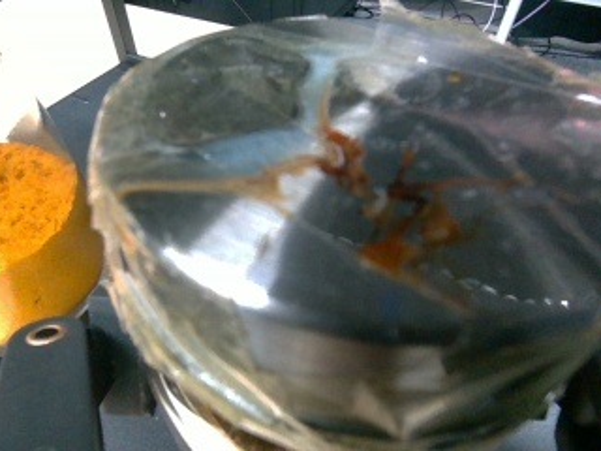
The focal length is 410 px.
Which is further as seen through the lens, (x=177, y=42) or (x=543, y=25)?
(x=543, y=25)

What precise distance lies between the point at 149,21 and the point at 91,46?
2.38 inches

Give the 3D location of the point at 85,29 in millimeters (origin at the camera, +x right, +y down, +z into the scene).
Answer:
(-182, -166, 331)

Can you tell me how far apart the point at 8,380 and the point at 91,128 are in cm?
19.7

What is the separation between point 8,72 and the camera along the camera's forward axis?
0.097 meters

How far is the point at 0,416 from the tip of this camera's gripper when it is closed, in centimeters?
7.7

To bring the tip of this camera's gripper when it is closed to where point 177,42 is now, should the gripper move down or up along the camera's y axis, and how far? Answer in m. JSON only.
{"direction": "up", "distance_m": 0.152}

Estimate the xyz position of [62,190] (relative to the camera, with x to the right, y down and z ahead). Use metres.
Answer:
(-0.071, -0.010, 0.117)

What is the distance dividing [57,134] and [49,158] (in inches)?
0.48

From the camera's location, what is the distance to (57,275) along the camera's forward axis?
118 millimetres

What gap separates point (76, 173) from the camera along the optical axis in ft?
0.412

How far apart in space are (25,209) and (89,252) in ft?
0.086

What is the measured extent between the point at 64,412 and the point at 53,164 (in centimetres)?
8.7

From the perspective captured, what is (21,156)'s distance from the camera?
0.341 feet

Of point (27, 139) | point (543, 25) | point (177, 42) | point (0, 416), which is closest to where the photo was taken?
point (0, 416)

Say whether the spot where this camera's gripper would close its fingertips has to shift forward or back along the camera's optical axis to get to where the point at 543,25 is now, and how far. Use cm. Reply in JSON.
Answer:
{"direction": "forward", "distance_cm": 158.4}

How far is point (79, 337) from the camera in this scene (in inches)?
2.57

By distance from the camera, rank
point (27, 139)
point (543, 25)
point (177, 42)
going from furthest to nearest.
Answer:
point (543, 25) > point (177, 42) > point (27, 139)

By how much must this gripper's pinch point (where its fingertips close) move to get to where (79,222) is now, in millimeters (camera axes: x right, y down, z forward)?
(-70, -7, 10)

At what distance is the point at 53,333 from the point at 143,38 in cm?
31.7

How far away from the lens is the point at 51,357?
0.060 meters

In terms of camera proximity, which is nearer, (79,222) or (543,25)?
(79,222)

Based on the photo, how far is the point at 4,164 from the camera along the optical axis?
0.329 feet

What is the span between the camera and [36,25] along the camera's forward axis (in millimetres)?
332

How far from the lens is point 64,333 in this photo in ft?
0.216

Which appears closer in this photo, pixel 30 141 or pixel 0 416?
pixel 0 416

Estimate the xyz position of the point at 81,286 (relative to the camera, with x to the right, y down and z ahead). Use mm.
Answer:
(-70, 20, 126)
